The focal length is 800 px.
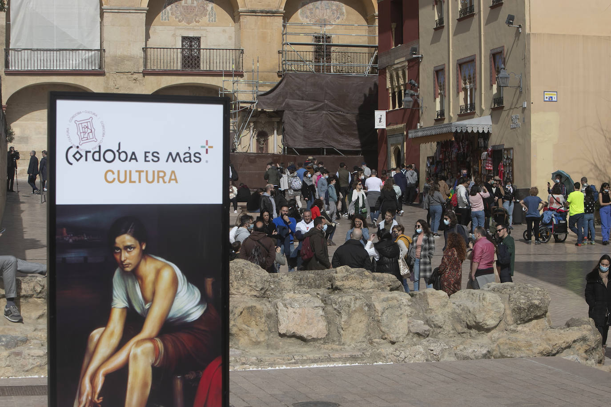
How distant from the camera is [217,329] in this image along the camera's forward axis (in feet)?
16.0

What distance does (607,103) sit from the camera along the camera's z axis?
2509 cm

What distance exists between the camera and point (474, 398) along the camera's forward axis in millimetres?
6445

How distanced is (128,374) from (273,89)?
3434cm

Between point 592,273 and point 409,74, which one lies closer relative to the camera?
point 592,273

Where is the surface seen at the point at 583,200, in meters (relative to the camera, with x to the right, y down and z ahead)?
(6.81, -0.07, 19.62)

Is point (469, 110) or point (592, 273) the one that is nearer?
point (592, 273)

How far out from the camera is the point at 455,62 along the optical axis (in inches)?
1148

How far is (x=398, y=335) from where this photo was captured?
8.59 metres

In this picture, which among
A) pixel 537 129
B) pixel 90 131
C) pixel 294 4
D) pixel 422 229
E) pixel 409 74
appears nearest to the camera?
pixel 90 131

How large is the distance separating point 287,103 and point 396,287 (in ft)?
95.6

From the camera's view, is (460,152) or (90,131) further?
(460,152)

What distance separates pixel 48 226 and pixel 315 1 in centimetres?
3927

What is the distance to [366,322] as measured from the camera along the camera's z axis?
8570 mm

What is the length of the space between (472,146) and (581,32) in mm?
5271

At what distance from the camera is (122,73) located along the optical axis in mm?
39438

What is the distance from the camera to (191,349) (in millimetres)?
4820

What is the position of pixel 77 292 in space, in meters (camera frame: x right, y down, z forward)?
(-1.31, 0.51, 4.59)

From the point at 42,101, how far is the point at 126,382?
37467 millimetres

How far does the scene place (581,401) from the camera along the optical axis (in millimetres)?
6359

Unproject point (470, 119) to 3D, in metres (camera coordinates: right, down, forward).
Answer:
(5.74, -2.93, 27.83)

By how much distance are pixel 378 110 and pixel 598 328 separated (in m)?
25.3

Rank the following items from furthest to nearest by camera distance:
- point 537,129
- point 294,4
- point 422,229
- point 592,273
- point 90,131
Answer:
1. point 294,4
2. point 537,129
3. point 422,229
4. point 592,273
5. point 90,131
